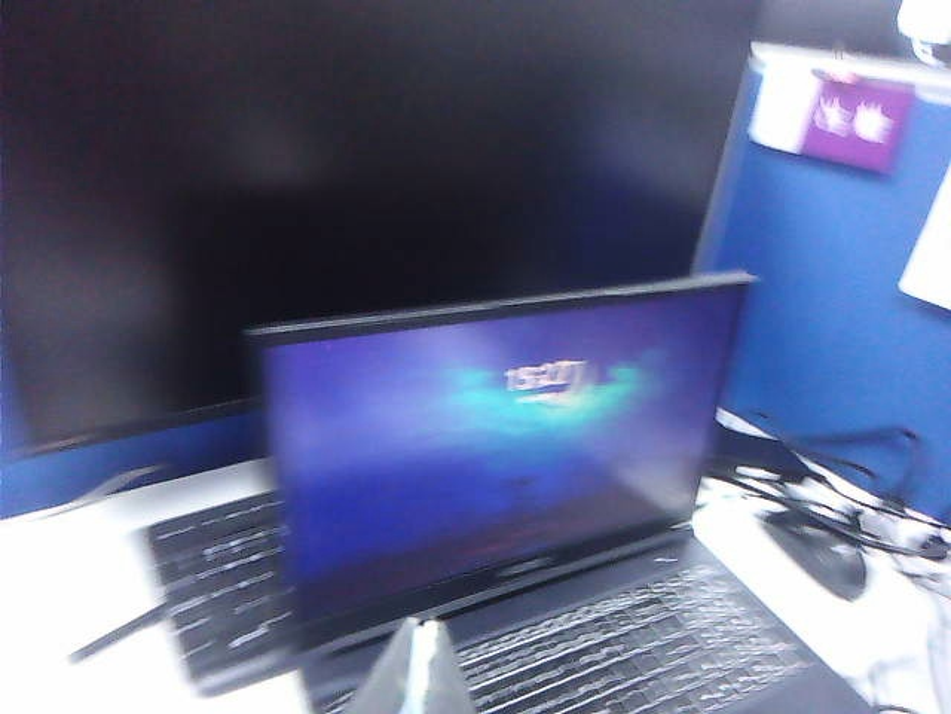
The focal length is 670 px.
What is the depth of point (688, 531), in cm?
58.8
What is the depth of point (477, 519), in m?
0.47
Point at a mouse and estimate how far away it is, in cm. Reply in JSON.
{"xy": [826, 557], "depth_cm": 58.5}
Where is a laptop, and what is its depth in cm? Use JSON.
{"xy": [491, 461], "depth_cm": 45.0}
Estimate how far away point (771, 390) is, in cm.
91.2
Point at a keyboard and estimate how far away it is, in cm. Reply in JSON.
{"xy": [229, 601], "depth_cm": 47.2}
